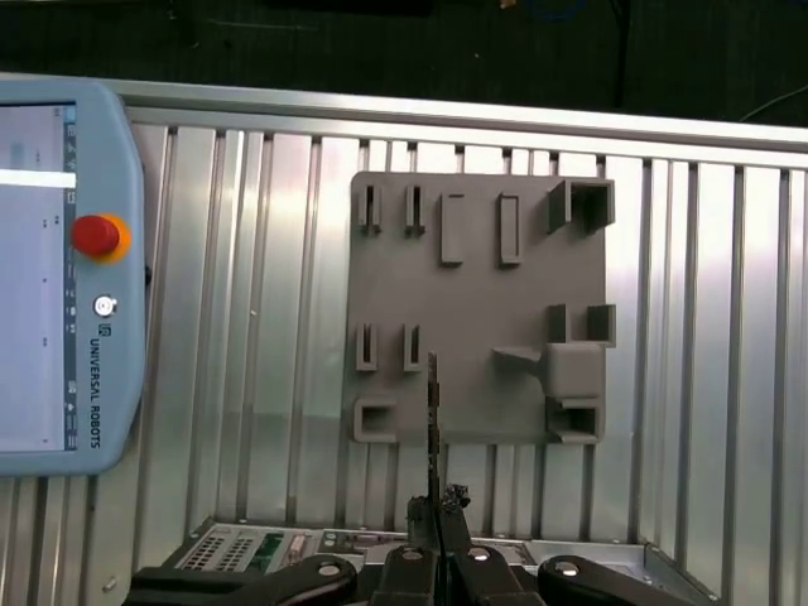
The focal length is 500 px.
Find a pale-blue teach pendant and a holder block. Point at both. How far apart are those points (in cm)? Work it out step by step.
Pale-blue teach pendant: pixel (63, 278), depth ≈ 36.8 cm
Holder block: pixel (480, 291), depth ≈ 40.2 cm
Offset in the image plane ≈ 31.4 cm
Depth offset = 40.2 - 36.8 = 3.4 cm
Total distance = sqrt(offset in the image plane^2 + depth offset^2) = sqrt(31.4^2 + 3.4^2) = 31.6 cm
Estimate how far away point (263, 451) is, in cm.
39.9
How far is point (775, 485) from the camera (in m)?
0.41
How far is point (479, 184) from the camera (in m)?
0.41
